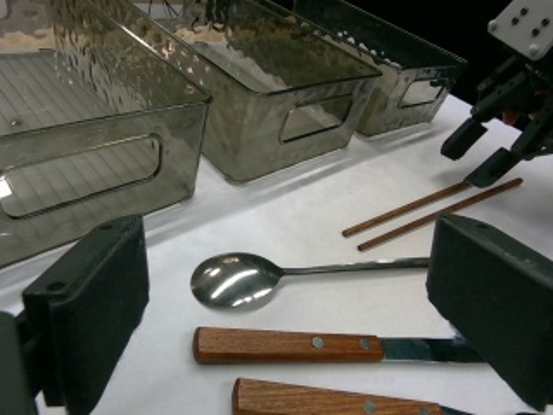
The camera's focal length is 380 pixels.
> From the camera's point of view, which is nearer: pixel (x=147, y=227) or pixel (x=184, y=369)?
pixel (x=184, y=369)
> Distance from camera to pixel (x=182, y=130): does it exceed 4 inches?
yep
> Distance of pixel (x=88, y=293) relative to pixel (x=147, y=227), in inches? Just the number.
6.7
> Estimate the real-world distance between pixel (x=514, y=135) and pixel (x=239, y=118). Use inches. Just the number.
17.2
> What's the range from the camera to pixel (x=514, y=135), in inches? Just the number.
20.4
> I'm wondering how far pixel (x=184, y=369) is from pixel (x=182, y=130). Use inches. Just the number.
5.0
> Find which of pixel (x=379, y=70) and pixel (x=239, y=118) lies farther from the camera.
pixel (x=379, y=70)
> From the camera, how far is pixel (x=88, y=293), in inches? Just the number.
2.6
